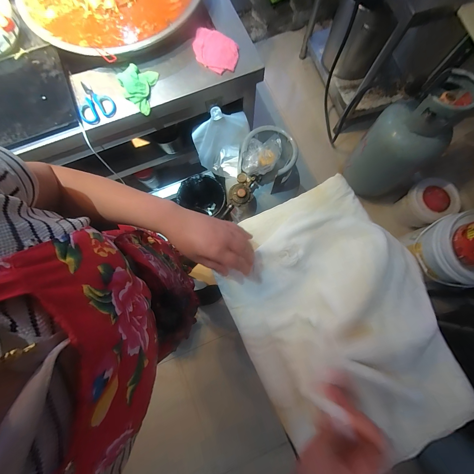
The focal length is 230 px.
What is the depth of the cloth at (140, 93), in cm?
67.2
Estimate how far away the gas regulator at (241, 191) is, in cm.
80.2
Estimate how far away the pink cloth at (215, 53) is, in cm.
69.5
